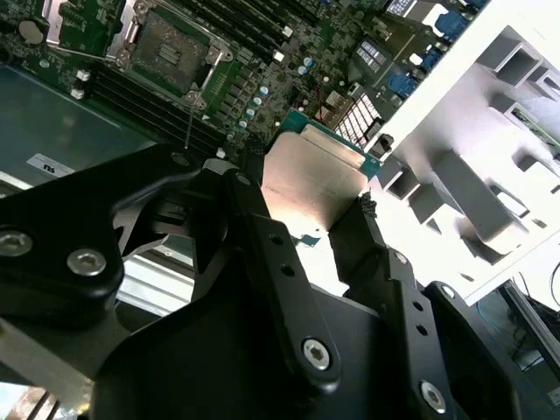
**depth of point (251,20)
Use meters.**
0.306 meters

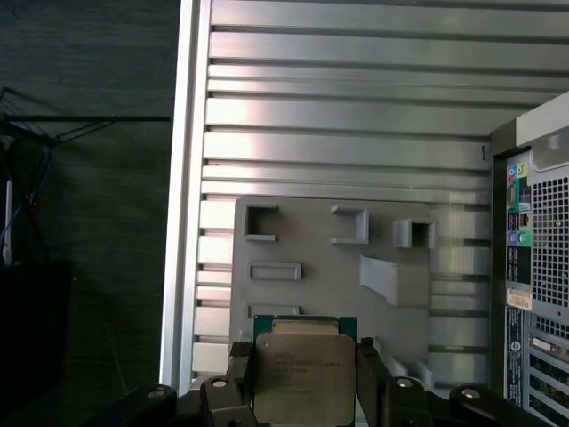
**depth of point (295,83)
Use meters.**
0.409 meters

